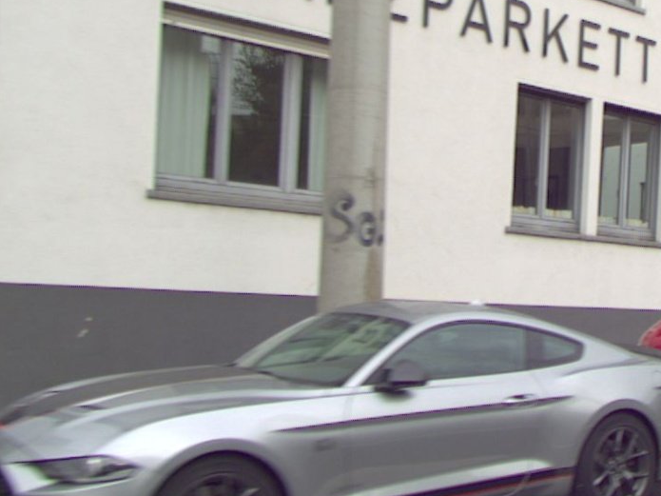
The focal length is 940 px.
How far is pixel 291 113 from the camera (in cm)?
1059

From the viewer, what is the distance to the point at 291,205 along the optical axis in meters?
10.4

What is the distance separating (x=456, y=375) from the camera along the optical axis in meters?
5.38

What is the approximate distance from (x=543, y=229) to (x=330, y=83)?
485 cm

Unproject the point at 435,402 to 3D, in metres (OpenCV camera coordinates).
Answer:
(0.60, 0.83, 5.25)

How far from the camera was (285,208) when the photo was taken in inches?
409

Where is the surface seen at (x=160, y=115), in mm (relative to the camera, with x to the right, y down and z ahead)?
(-1690, -1302, 10257)

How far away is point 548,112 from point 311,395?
27.3 ft

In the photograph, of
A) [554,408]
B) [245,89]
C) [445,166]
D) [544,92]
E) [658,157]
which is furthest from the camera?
[245,89]

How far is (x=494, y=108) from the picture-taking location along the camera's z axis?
1172cm

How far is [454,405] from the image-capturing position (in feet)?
17.3

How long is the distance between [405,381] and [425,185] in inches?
252

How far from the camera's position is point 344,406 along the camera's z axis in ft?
16.4

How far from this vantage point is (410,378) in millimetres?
5091

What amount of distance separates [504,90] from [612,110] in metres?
2.12

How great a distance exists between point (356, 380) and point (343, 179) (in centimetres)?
325

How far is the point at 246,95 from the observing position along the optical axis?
1443 cm

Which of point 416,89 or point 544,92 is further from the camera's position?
point 544,92

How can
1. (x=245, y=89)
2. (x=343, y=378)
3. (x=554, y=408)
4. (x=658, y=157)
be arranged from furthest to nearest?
(x=245, y=89) → (x=658, y=157) → (x=554, y=408) → (x=343, y=378)

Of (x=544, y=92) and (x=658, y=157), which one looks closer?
(x=544, y=92)

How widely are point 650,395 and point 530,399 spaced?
1.02 meters

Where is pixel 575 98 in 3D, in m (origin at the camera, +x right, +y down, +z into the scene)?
(3.35, -1.95, 12.54)

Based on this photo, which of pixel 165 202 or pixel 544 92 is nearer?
pixel 165 202
